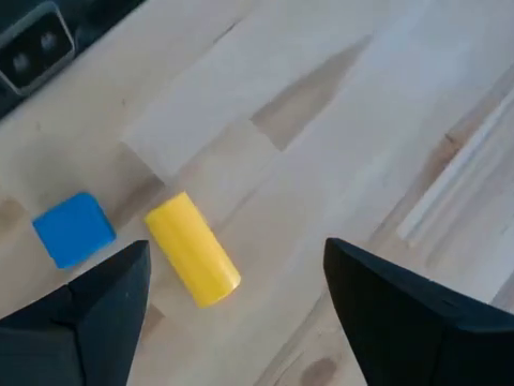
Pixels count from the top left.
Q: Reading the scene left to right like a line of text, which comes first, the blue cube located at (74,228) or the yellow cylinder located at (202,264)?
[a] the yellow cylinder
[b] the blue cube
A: [b] the blue cube
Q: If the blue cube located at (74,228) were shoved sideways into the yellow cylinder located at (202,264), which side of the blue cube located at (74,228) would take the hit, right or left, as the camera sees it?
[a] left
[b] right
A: [b] right
